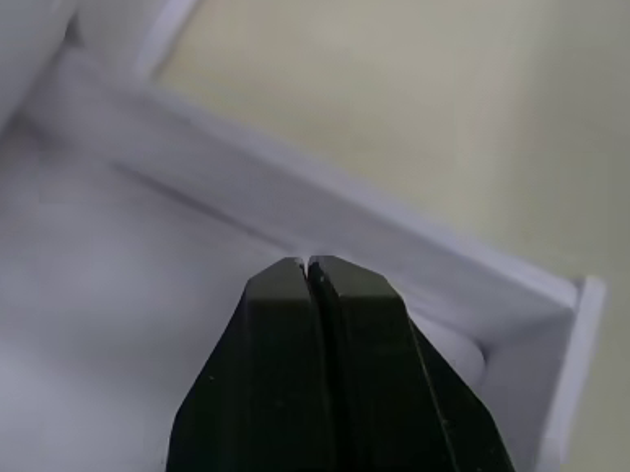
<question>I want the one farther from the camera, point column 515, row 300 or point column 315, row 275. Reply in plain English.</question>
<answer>Comparing point column 515, row 300 with point column 315, row 275, the object at greater depth is point column 515, row 300.</answer>
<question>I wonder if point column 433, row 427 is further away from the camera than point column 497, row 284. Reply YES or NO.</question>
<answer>NO</answer>
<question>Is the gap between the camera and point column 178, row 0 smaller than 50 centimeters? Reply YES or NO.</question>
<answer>YES</answer>
